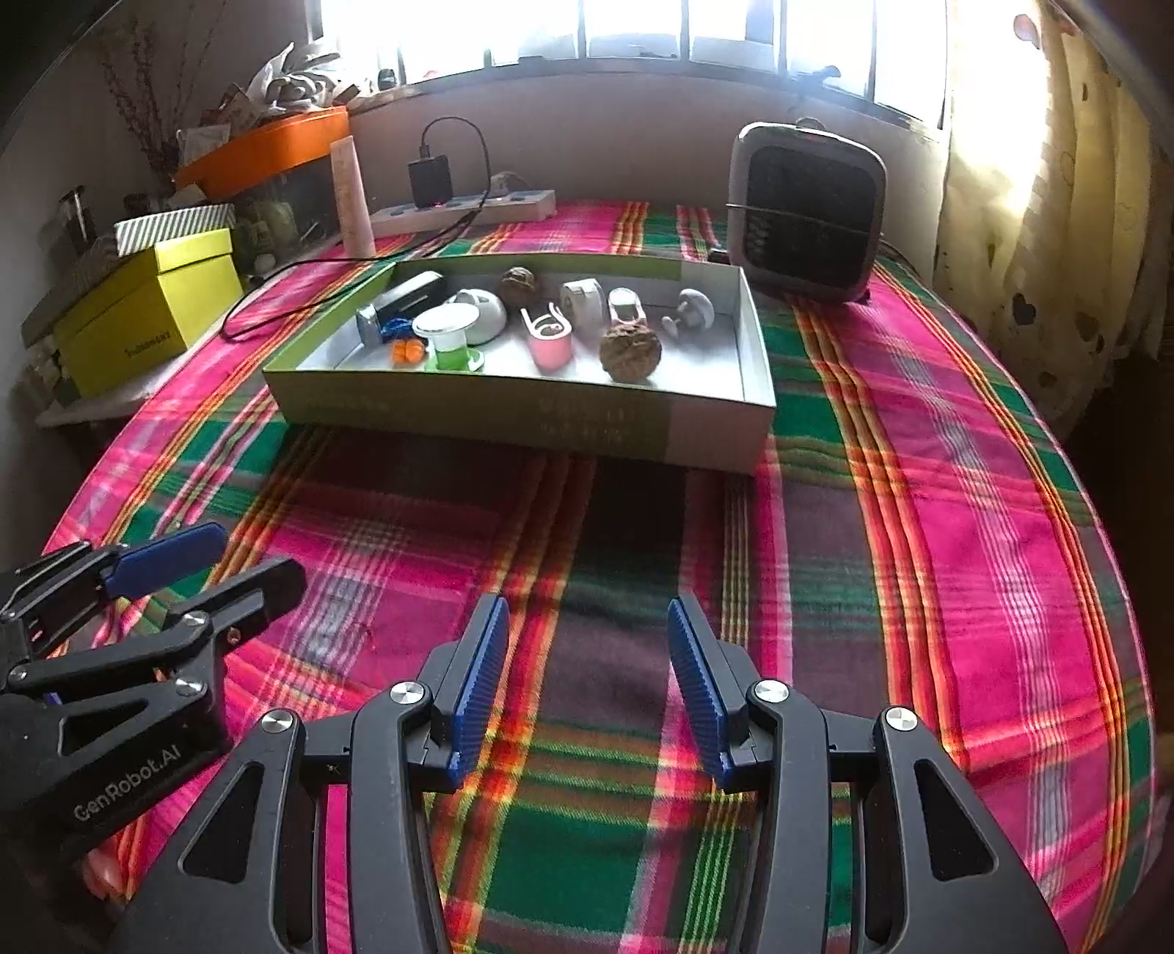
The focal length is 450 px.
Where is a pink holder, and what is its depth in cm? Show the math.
Location: (551, 344)
Edge pixels: (527, 343), (571, 333)
Apparent size = √((571 − 527)² + (343 − 333)²) = 45 px
Real size ≈ 2.3 cm
Distance from the camera = focal length × real size / apparent size = 450 × 2.3 / 45 = 23.0 cm
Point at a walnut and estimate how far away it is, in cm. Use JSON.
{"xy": [630, 352], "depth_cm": 19.8}
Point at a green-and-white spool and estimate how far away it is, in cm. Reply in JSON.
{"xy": [447, 335], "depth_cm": 20.5}
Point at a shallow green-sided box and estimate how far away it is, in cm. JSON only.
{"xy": [513, 408], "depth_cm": 17.1}
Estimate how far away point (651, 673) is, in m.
0.124
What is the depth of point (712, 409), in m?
0.153
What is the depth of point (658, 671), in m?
0.125
